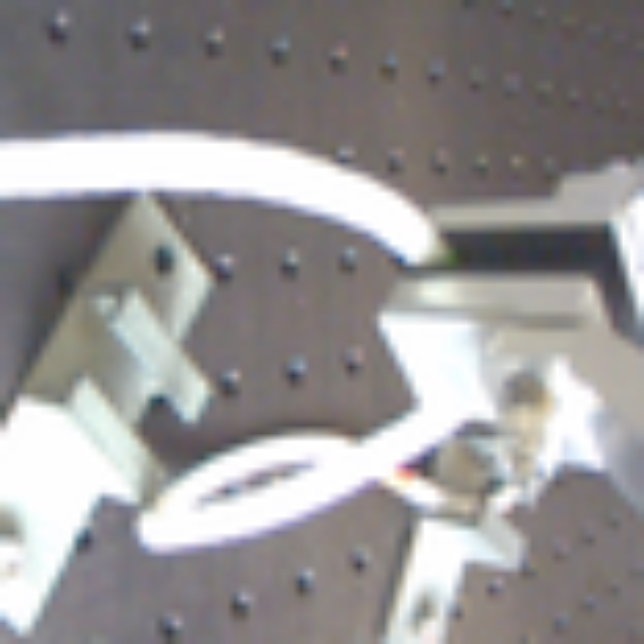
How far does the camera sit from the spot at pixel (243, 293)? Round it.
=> Roughly 10in.
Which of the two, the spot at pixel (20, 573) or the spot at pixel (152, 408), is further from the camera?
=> The spot at pixel (152, 408).
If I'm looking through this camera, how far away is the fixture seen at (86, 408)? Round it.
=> Roughly 7in.
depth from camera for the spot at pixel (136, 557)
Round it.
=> Roughly 9in.
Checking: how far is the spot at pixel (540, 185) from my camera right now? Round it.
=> Roughly 14in.
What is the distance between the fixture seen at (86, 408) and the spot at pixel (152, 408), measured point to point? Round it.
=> Roughly 2in.
